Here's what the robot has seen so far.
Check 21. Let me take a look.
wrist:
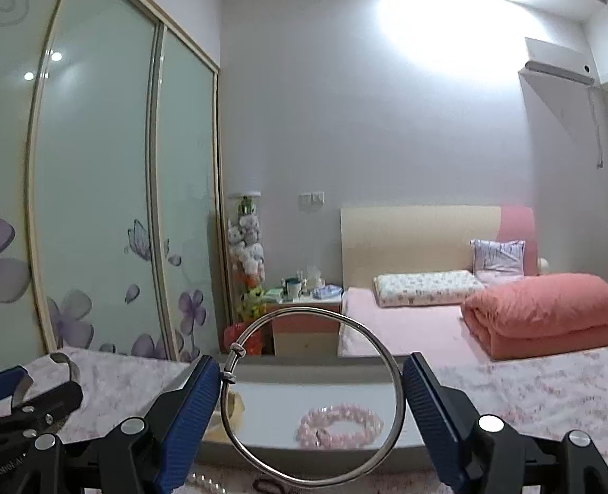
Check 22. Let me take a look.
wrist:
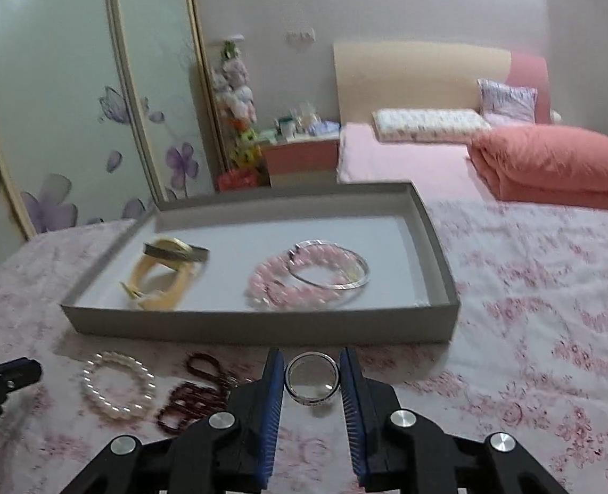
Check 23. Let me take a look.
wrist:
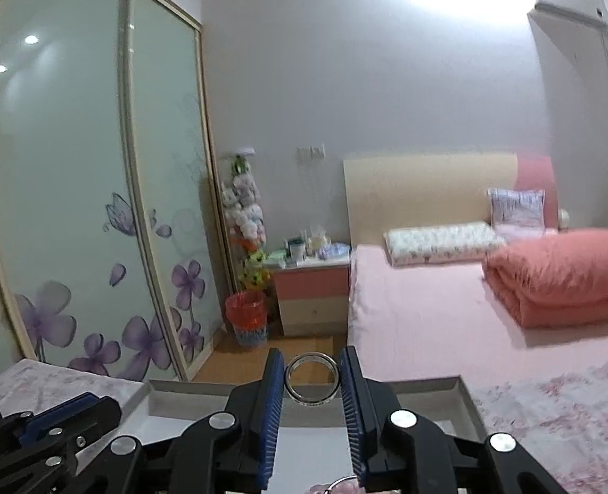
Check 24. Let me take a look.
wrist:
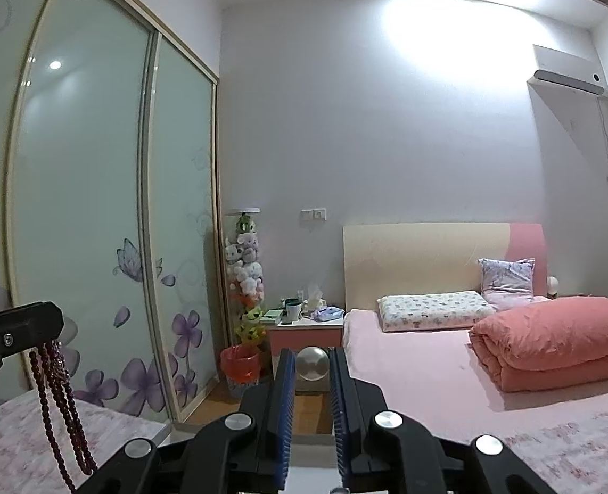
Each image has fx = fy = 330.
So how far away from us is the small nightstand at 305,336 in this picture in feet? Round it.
Somewhere near 6 ft.
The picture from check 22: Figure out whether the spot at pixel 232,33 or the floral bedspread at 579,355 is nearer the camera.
Looks like the floral bedspread at 579,355.
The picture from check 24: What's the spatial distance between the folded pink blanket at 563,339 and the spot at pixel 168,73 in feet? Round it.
It's about 8 ft.
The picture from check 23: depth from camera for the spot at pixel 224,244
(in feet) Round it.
Maybe 7 ft.
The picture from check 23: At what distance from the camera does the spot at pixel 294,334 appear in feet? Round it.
Somewhere near 6 ft.
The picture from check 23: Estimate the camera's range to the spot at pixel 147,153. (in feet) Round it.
It's roughly 5 ft from the lens.
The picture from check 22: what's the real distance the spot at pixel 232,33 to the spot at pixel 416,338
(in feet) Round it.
Looks like 8 ft.
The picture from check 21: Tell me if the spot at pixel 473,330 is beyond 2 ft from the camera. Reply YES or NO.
YES.
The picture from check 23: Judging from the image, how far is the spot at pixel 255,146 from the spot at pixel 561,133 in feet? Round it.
Roughly 7 ft in a straight line.
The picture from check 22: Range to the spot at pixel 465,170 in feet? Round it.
Looks like 4 ft.
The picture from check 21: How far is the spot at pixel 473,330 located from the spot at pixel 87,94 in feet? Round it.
Close to 6 ft.
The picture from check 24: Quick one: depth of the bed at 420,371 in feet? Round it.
Close to 4 ft.
